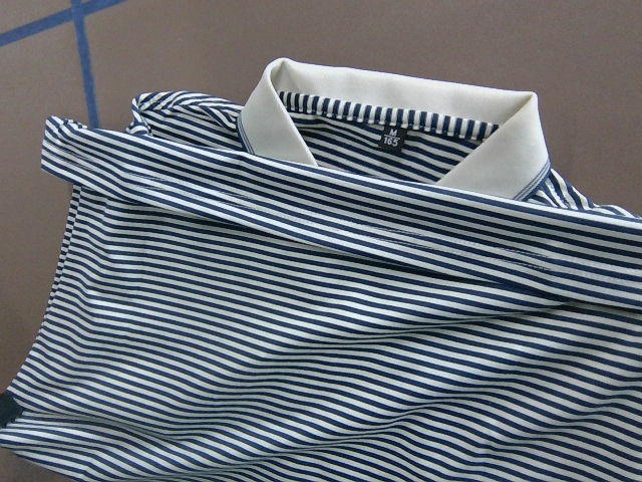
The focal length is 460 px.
Question: distance from camera to the point at (425, 330) (millimeters)? Return JSON.
Answer: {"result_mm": 276}

Question: Measure the point at (281, 419) to the point at (411, 29), straight line. Measure in millimeters. Return JSON.
Answer: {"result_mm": 258}

Question: The point at (411, 29) is how far from the camera (millimeters)? Return JSON.
Answer: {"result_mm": 282}

Question: What's the 3D distance the point at (425, 330) to the point at (506, 417) (millimeters)? Return JSON.
Answer: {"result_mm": 67}

